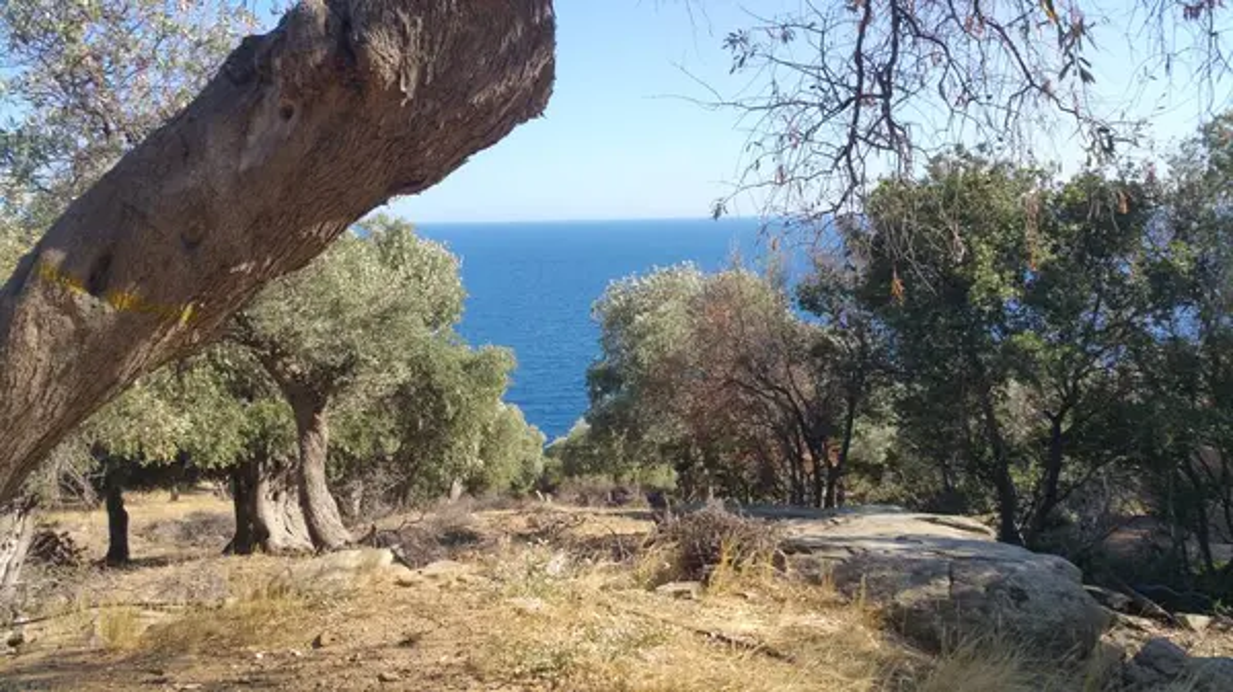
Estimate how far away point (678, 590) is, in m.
6.746
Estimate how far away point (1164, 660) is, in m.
6.359
